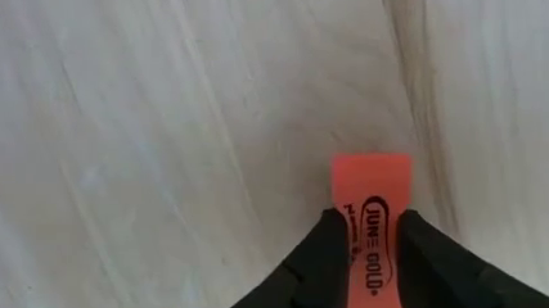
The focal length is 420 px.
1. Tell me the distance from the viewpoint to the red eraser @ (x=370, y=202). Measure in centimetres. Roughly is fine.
10 centimetres
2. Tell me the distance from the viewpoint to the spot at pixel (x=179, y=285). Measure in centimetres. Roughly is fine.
12 centimetres
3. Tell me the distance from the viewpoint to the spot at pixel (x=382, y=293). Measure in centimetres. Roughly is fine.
10 centimetres
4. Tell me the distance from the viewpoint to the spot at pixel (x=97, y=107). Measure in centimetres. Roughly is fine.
11 centimetres
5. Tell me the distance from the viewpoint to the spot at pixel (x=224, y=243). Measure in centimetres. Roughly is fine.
11 centimetres
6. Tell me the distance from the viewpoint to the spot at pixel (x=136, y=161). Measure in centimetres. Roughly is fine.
11 centimetres
